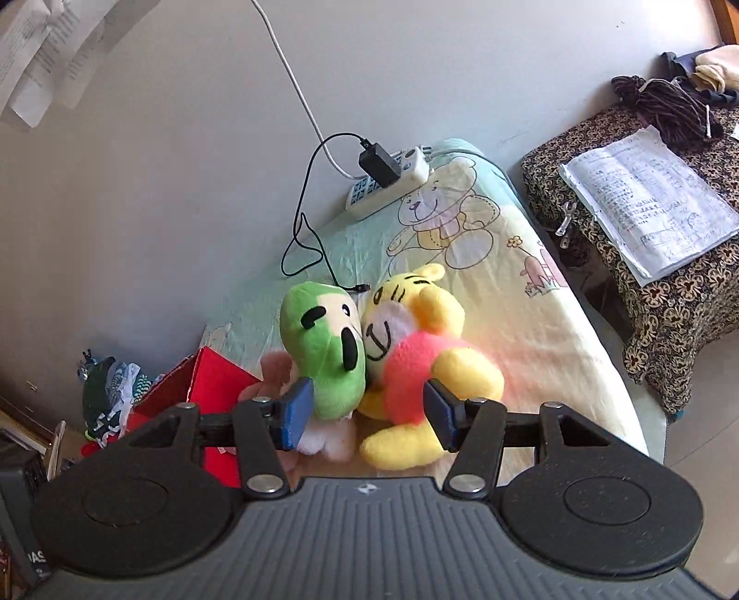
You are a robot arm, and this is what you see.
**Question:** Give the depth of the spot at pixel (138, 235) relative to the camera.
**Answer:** Roughly 0.692 m

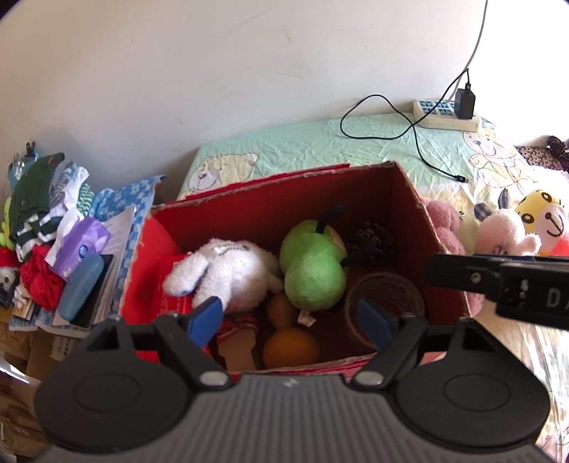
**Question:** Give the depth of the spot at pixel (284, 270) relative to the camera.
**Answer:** Roughly 0.276 m

